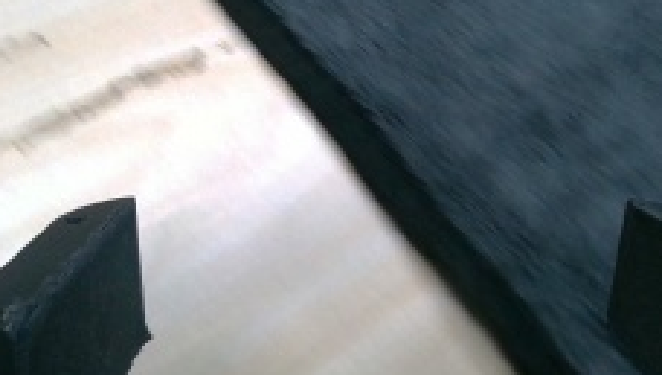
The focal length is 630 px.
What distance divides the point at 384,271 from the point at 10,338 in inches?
3.18

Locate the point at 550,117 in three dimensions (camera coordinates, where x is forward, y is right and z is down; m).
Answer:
(0.154, 0.053, -0.017)

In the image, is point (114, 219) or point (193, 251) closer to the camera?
point (114, 219)

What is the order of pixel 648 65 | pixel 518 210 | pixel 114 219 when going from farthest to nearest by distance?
pixel 648 65 > pixel 518 210 > pixel 114 219

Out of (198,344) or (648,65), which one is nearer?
(198,344)

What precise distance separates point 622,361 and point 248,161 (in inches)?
3.45

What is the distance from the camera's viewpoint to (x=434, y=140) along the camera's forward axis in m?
0.147

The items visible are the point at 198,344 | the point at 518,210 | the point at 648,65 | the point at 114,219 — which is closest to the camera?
the point at 114,219

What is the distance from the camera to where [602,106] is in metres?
0.157

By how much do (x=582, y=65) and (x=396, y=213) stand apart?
0.068 m

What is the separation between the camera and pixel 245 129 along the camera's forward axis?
14.4 centimetres

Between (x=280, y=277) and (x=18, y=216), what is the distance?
55mm

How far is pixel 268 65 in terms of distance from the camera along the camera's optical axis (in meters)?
0.153

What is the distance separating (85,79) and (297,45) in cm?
5.1

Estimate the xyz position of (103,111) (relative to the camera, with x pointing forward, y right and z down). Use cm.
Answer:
(14.2, -5.2, -1.7)

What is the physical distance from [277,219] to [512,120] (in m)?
0.062

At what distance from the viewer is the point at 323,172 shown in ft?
0.460

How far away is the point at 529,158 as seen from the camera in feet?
0.484

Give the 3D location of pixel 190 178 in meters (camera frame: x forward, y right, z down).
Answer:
(0.136, -0.031, -0.002)

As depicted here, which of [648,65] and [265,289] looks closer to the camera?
[265,289]

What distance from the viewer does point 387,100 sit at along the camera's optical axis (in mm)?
152

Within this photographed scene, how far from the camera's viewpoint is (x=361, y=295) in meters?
0.127

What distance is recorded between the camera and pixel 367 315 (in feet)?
0.411
